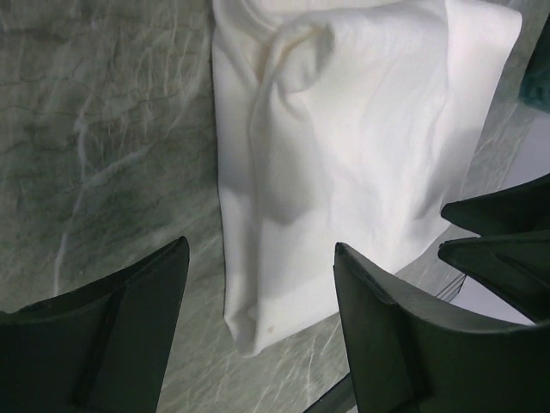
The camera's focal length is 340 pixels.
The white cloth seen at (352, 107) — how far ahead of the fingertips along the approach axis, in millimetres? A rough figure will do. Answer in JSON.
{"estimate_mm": 66}
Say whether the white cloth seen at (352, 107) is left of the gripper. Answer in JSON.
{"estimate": false}
